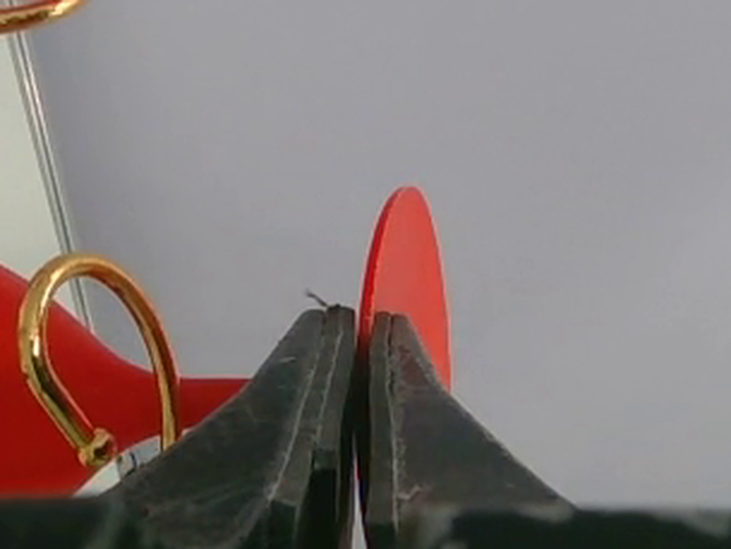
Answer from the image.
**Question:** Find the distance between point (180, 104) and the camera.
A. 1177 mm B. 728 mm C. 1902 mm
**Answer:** B. 728 mm

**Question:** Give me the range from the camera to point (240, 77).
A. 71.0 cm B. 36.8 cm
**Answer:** A. 71.0 cm

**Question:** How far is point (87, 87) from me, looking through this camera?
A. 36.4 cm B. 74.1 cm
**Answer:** B. 74.1 cm

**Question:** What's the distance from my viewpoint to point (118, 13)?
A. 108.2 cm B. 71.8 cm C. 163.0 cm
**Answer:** B. 71.8 cm

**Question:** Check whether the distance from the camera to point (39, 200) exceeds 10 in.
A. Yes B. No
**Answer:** A. Yes

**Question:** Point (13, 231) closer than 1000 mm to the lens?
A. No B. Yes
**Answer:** B. Yes

